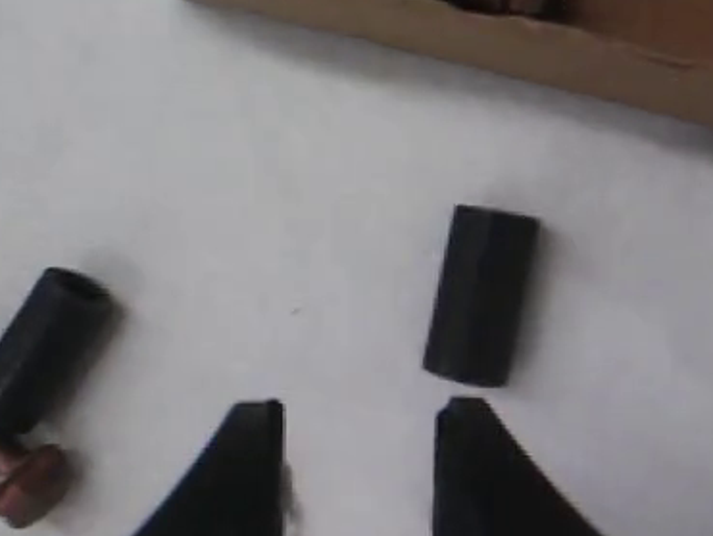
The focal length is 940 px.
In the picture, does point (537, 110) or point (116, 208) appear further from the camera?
point (116, 208)

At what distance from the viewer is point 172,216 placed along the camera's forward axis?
0.227 metres

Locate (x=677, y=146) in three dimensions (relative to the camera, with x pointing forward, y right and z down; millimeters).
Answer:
(199, 68, -26)

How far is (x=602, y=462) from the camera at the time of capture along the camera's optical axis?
0.206 meters

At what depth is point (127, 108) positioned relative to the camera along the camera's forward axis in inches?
9.03

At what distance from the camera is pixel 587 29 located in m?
0.200

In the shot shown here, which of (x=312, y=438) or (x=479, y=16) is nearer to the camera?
(x=479, y=16)

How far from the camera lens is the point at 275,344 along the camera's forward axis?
22.2 cm

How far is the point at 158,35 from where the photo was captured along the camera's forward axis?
0.227 meters

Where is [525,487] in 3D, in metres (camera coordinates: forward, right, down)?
(0.095, 0.016, 0.021)

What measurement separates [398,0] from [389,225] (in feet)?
0.213

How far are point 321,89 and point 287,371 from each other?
6.6 centimetres

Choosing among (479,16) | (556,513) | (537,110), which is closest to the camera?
(556,513)

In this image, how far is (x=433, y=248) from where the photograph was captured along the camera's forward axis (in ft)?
0.696

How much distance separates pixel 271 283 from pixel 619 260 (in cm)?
7.8

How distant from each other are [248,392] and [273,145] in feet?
0.190

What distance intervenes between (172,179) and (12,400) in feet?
0.202

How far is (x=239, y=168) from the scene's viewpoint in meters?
0.223

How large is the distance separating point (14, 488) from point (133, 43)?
0.106 m

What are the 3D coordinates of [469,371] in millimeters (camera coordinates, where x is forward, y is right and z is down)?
(196, 23, 21)

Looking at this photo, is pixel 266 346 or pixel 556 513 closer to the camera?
pixel 556 513

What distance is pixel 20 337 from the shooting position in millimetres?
220

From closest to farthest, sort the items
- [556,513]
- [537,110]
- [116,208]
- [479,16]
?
1. [556,513]
2. [479,16]
3. [537,110]
4. [116,208]
